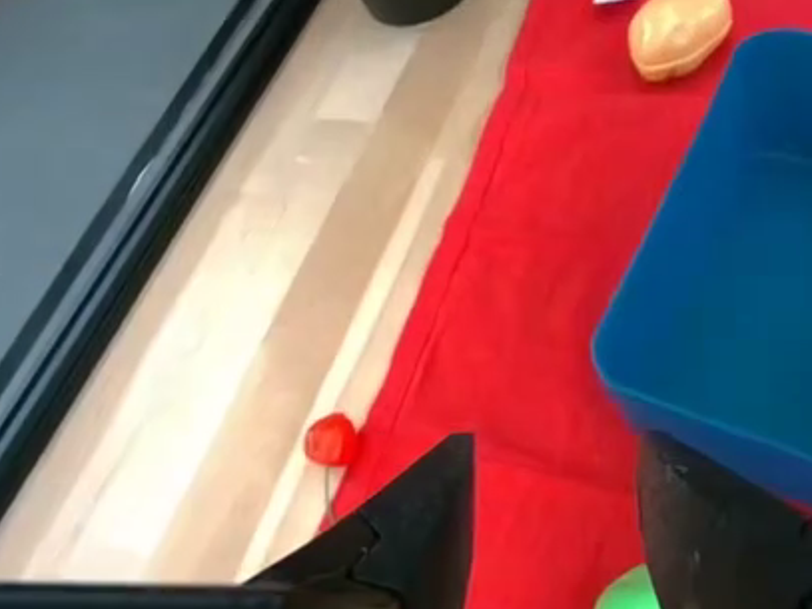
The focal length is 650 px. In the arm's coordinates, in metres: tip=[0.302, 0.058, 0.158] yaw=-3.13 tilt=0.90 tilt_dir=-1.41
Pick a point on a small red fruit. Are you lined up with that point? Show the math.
Small red fruit: pixel (332, 440)
Where the gripper would land, going straight down: (592, 606)
Gap right in the image ≈ -0.109 m
Gap up in the image ≈ 0.074 m
Image right, in the arm's axes = (cos(yaw), sin(yaw)) = (cos(-3.13), sin(-3.13)) = (-1.000, -0.012)
Image up, in the arm's axes = (-sin(yaw), cos(yaw)) = (0.012, -1.000)
Move = gap right × image right + gap up × image up = -0.109 × (-1.000, -0.012) + 0.074 × (0.012, -1.000) = (0.110, -0.073) m
New position = tip + move = (0.302, 0.058) + (0.110, -0.073) = (0.412, -0.015) m
Length of the move = √(0.110² + (-0.073)²) = 0.132 m
Lined up (within 0.02 m)? 0.132 ≥ 0.02, so no
